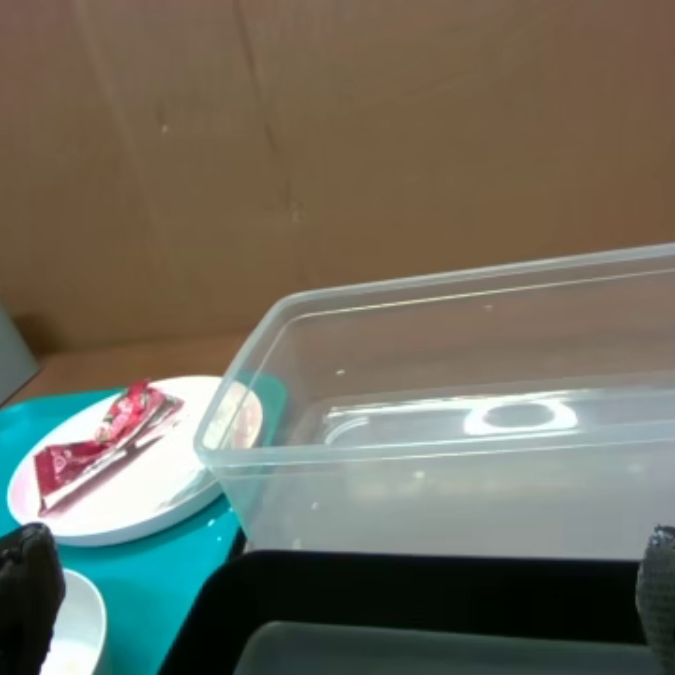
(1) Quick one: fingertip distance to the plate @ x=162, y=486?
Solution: ~14.4 in
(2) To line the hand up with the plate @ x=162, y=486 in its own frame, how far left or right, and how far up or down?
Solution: 5.2 in to the left and 8.1 in down
